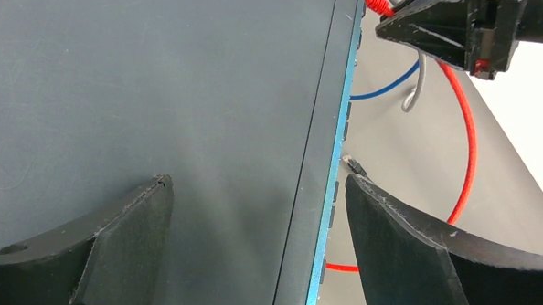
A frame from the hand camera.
1. how far sideways is the red plug at (375, 0) from the tool tip
Answer in centimetres. Format: JSON Positive means left.
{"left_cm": -9.2}
2. Along the line the hand is pointing, how far ahead of the fingertips does the red plug at (375, 0) lie? Answer in centimetres. Format: JSON
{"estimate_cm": 18.3}
